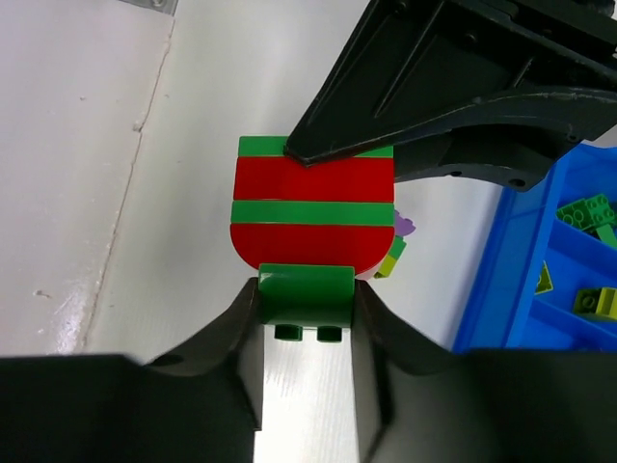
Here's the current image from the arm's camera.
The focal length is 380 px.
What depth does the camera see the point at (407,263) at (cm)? 38.7
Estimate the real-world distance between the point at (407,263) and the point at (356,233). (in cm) 25.9
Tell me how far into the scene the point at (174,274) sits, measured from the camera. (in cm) 34.1
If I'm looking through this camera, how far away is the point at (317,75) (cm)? 40.2
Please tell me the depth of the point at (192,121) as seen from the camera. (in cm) 36.8
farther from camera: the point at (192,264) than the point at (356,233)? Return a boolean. True
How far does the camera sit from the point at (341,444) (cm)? 34.6
